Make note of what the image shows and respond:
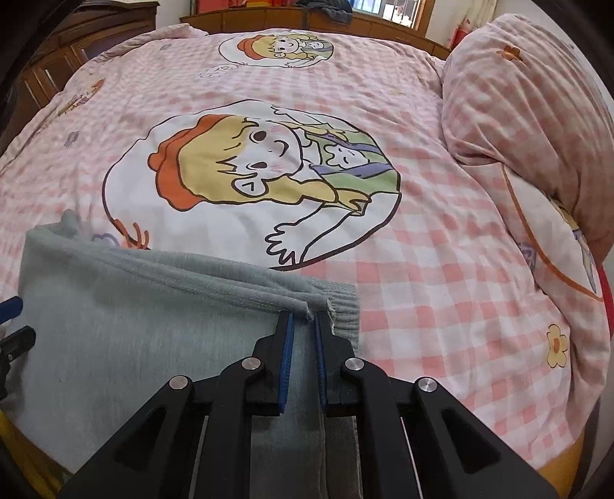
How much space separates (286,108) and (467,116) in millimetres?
269

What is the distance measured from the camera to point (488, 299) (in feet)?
0.504

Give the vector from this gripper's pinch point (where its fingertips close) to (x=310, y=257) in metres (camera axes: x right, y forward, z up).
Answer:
(0.001, 0.030, 0.037)

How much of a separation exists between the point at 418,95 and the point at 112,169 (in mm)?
634

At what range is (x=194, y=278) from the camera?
4.55 inches

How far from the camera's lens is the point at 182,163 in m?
0.206

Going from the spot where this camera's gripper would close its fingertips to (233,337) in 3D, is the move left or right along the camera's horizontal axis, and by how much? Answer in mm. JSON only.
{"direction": "left", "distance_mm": 37}

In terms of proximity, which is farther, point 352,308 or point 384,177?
point 384,177

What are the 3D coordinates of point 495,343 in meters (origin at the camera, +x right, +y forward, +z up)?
(0.149, 0.134, -0.067)

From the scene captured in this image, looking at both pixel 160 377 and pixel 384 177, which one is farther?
pixel 384 177

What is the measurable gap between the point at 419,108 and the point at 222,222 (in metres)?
0.445

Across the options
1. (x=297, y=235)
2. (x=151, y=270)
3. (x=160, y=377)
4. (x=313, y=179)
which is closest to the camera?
(x=160, y=377)

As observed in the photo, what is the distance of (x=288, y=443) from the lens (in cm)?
8.3

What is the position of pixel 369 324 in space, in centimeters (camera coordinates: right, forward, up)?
(3.8, 13.6, -4.0)

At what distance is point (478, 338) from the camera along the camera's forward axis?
135 millimetres

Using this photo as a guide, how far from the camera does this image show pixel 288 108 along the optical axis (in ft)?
0.934

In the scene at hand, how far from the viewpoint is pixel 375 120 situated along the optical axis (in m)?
0.292

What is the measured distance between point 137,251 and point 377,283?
0.157 m

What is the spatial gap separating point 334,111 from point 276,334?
0.323m

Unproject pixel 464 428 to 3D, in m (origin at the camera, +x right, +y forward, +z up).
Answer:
(0.046, 0.044, -0.050)

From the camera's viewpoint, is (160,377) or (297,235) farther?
(297,235)

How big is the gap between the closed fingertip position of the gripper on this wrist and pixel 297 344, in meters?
0.024

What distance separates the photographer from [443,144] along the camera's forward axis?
0.948ft

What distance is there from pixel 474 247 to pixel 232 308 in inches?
8.59

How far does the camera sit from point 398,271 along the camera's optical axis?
0.519ft

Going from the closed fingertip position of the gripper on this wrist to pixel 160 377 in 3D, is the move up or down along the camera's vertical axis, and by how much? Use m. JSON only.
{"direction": "down", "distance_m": 0.024}

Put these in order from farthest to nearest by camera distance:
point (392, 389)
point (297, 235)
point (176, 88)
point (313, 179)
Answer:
1. point (176, 88)
2. point (313, 179)
3. point (297, 235)
4. point (392, 389)
